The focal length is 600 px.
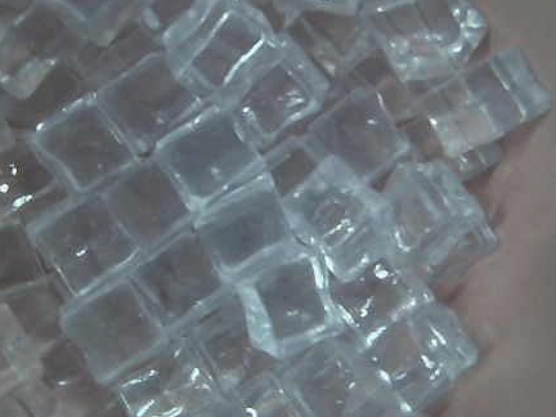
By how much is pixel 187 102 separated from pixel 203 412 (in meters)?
0.086

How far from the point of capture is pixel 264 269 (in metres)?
0.164

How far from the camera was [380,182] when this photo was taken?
0.167 metres

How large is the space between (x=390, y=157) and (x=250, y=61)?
1.85 inches

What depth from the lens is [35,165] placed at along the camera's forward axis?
16.2 centimetres

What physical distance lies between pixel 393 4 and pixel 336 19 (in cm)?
1.7

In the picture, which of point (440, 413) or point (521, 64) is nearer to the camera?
point (521, 64)

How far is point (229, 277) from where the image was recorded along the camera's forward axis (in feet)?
0.539

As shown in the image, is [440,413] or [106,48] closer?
[106,48]

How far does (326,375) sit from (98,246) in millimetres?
73

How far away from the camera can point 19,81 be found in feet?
0.503

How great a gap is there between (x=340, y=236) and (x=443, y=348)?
0.044 m

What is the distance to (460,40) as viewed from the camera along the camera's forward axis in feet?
0.508

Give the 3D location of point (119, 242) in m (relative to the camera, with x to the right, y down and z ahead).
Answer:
(-0.044, 0.009, 0.167)

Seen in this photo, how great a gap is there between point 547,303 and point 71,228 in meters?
0.133

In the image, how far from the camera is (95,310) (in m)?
0.169

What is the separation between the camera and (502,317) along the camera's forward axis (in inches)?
7.07

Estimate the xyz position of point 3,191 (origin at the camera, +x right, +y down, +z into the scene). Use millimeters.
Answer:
(-73, -5, 162)

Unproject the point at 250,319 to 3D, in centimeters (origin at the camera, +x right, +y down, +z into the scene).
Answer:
(-0.8, 3.1, 16.9)

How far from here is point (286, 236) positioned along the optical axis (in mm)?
163
